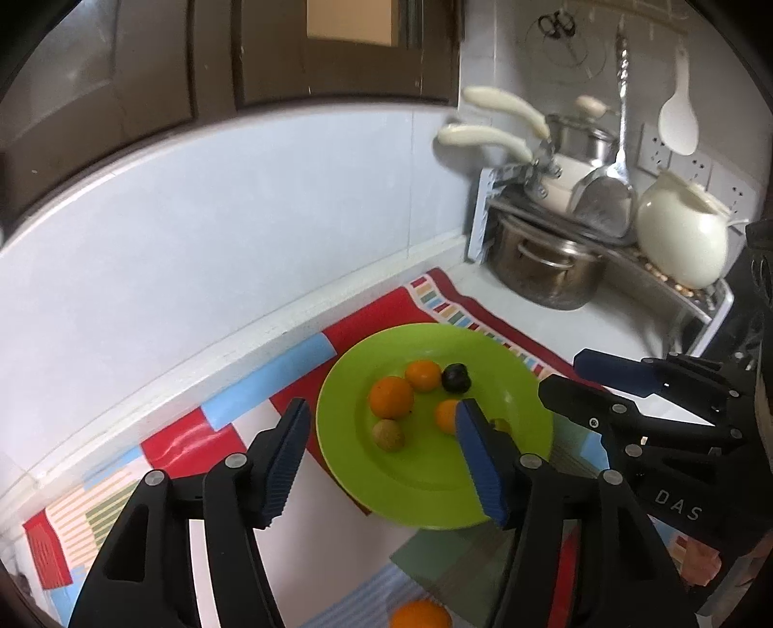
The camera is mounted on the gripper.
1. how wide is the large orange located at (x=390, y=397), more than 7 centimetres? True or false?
False
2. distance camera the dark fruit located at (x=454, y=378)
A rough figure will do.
27 centimetres
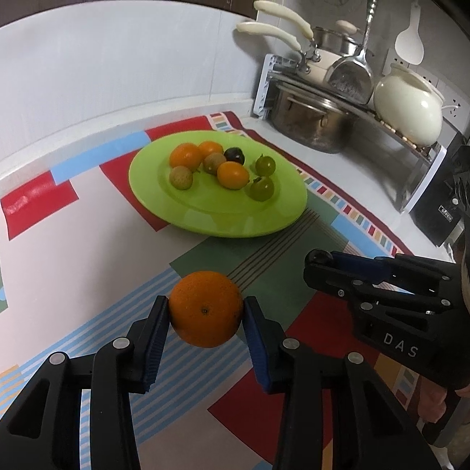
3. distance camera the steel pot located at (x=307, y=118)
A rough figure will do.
34 centimetres
